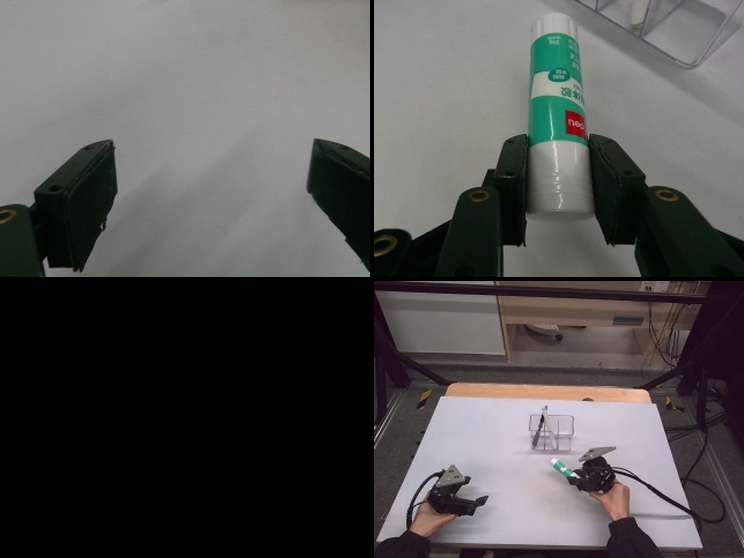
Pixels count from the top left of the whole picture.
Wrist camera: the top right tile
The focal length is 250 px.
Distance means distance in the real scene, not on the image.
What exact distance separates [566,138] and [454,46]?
0.165m

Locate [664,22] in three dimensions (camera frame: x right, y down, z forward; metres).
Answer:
(0.078, -0.086, 0.192)

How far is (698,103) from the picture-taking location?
0.164 meters

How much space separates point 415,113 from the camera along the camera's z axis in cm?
17.3

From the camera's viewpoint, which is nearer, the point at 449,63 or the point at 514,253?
the point at 514,253

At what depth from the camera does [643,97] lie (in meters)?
0.167

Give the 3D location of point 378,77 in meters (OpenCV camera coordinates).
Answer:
(-0.146, -0.049, 0.190)

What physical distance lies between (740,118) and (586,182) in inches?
5.10

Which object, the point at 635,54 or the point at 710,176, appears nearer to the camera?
the point at 710,176

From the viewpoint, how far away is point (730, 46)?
18.0 centimetres

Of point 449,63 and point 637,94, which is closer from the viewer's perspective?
point 637,94

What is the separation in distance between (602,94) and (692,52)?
6.9cm

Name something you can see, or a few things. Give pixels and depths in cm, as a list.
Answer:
- glue stick (558,116): 8.2 cm

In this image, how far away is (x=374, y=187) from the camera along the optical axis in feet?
0.496

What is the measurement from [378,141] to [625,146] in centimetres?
16.7

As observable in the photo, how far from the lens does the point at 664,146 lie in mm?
153

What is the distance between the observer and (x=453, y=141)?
16.2cm

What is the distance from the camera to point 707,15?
19.1cm
